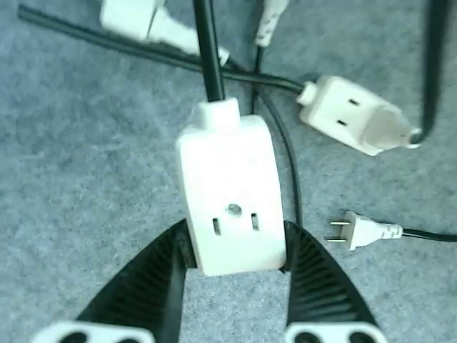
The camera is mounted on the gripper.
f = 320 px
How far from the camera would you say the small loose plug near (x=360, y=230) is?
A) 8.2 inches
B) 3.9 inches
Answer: A
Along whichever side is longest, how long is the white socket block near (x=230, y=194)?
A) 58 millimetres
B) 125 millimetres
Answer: A
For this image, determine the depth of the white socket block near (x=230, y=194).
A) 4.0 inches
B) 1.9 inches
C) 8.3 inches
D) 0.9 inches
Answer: A
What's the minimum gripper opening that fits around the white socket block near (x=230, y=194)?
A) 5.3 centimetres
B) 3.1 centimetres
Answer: B
